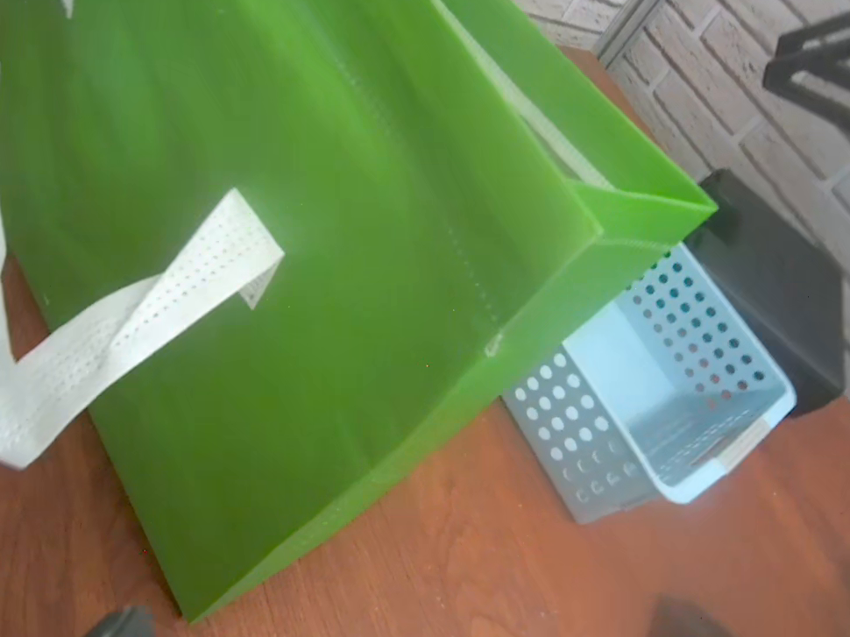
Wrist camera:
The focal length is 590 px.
Question: gap between jaw tips and the white strap located at (6, 405)? (Unit: millimeters) Just the number.
Answer: 113

Question: What's the remaining forward stroke to the bag located at (293, 51)? (Unit: millimeters) Just the number.
Answer: 72

Question: How far left/right must the TCP travel to sit in line with the bag located at (293, 51)? (Unit: millimeters) Just the number. Count left as positive.
Answer: +24

